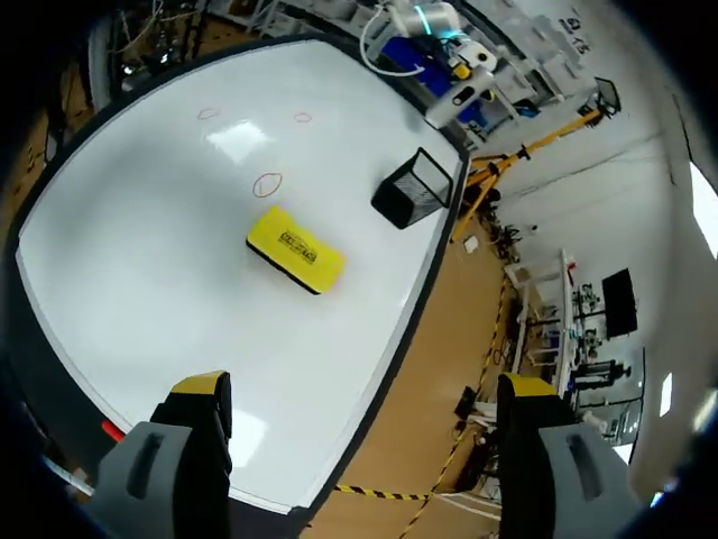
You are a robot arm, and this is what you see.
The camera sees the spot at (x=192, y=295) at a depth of 19.7 centimeters.
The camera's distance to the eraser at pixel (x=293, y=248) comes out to 24.3 centimeters.
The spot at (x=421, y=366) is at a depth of 136.2 centimeters.
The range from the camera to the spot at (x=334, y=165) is 33.7 centimeters.
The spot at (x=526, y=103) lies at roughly 104.7 centimeters from the camera.
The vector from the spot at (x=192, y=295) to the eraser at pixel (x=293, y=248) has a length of 12.3 centimeters.
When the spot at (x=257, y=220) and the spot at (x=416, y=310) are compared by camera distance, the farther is the spot at (x=416, y=310).
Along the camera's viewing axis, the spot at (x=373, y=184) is 37.0 centimeters out.
